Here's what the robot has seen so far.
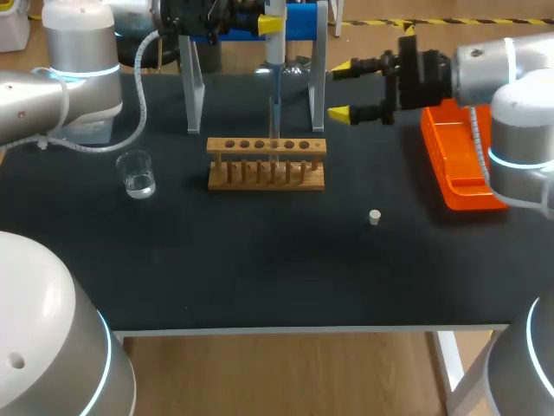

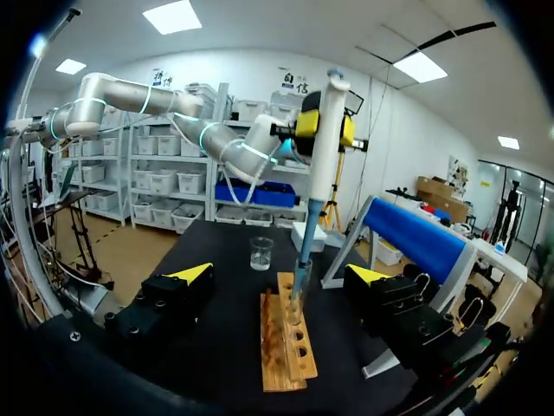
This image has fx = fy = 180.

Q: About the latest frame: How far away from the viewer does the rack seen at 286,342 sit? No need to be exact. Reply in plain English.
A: The rack seen at 286,342 sits about 0.2 m away.
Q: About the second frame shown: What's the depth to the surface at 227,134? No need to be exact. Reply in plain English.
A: Its depth is about 0.5 m.
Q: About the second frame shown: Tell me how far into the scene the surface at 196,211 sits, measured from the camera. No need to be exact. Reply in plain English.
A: 2.0 m, roughly.
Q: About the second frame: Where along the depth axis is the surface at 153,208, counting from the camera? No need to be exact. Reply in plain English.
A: Around 1.8 m.
